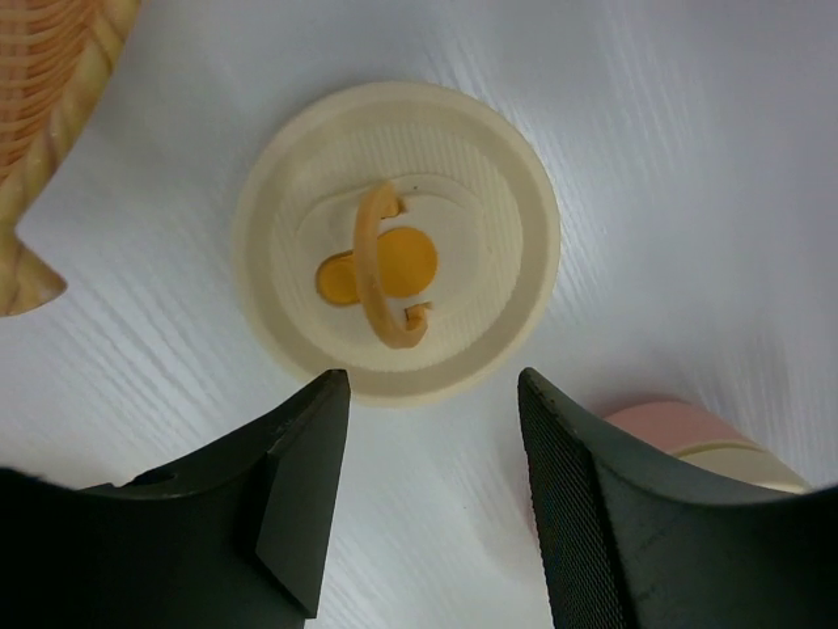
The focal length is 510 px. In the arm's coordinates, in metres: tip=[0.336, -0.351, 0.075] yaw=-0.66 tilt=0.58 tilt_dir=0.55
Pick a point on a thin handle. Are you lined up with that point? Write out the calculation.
Thin handle: pixel (380, 203)
Going straight down, the gripper lands at: (411, 346)
Offset right in the picture: about -0.009 m
Offset up in the picture: about 0.047 m
Picture right, in the arm's axes = (cos(yaw), sin(yaw)) = (cos(-0.66), sin(-0.66)) = (0.790, -0.613)
Picture up, in the arm's axes = (-sin(yaw), cos(yaw)) = (0.613, 0.790)
Move = offset right * picture right + offset up * picture up = -0.009 * (0.790, -0.613) + 0.047 * (0.613, 0.790) = (0.022, 0.043) m
Target = tip + move = (0.336, -0.351) + (0.022, 0.043) = (0.358, -0.308) m
Length of the move = sqrt(0.022^2 + 0.043^2) = 0.048 m
Lined up (within 0.02 m)? 0.048 >= 0.02, so no
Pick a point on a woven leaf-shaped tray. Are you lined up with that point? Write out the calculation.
Woven leaf-shaped tray: pixel (59, 45)
Going straight down, the gripper lands at: (411, 346)
Offset right in the picture: about -0.090 m
Offset up in the picture: about 0.091 m
Picture right, in the arm's axes = (cos(yaw), sin(yaw)) = (cos(-0.66), sin(-0.66)) = (0.790, -0.613)
Picture up, in the arm's axes = (-sin(yaw), cos(yaw)) = (0.613, 0.790)
Move = offset right * picture right + offset up * picture up = -0.090 * (0.790, -0.613) + 0.091 * (0.613, 0.790) = (-0.015, 0.127) m
Target = tip + move = (0.336, -0.351) + (-0.015, 0.127) = (0.321, -0.224) m
Length of the move = sqrt((-0.015)^2 + 0.127^2) = 0.128 m
Lined up (within 0.02 m)? 0.128 >= 0.02, so no
